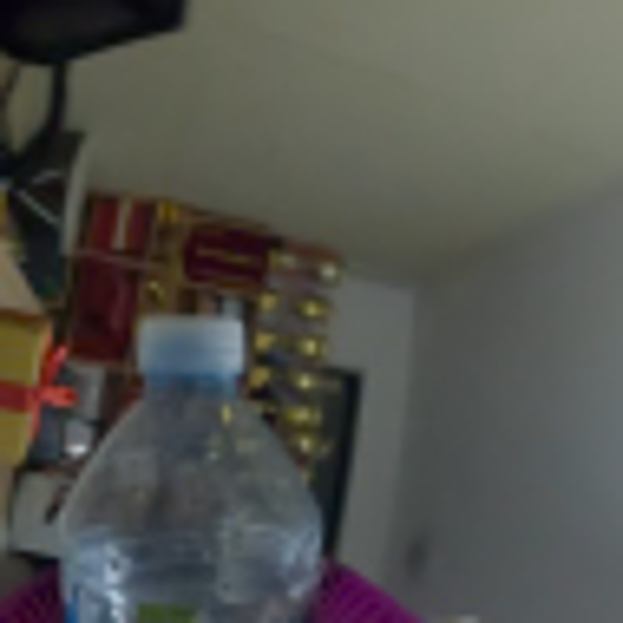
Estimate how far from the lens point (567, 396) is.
about 257.8cm
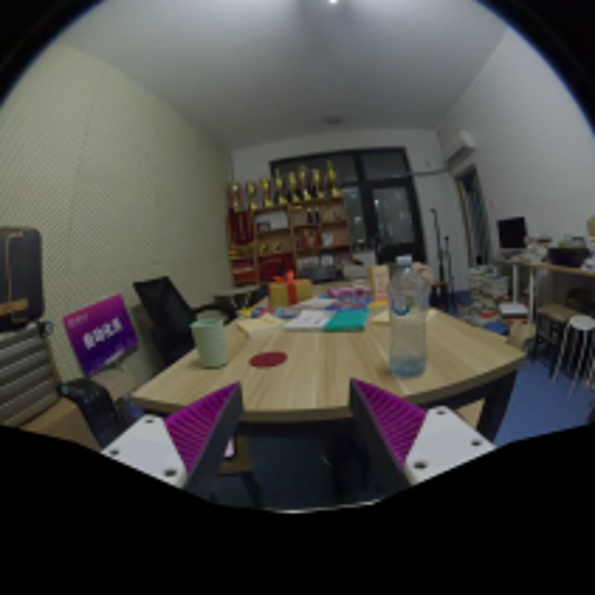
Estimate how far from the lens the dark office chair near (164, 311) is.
about 170.4cm
